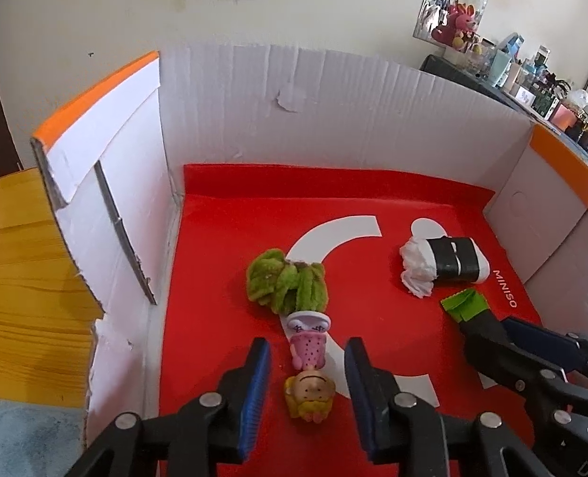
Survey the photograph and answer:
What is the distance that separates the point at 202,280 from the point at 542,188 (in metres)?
0.255

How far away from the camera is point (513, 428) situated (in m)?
0.100

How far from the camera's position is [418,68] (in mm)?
1000

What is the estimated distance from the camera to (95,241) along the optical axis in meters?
0.085

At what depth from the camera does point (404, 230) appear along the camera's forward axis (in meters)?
0.201

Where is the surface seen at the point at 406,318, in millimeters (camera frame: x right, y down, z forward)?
(64, 44, 151)

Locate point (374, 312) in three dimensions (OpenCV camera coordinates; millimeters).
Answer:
(44, 40, 152)

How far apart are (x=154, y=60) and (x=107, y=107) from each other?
0.061 meters

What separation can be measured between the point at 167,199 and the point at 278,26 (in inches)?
39.05

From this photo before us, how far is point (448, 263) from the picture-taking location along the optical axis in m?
0.159

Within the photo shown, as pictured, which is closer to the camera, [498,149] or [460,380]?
[460,380]

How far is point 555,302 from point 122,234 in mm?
275

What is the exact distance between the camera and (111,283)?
98 millimetres

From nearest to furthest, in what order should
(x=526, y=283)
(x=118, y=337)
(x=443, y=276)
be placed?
(x=118, y=337), (x=443, y=276), (x=526, y=283)

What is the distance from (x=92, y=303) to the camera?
0.141 m

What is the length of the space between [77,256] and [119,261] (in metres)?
0.035

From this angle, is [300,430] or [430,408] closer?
[430,408]

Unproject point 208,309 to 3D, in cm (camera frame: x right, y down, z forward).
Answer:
(-4.5, 3.6, 14.2)

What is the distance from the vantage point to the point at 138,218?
122 millimetres

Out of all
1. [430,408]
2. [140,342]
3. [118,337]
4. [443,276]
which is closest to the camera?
[430,408]

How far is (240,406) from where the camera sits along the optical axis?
0.072 metres

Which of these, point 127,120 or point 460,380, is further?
point 460,380

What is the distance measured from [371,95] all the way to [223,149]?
9.9 cm
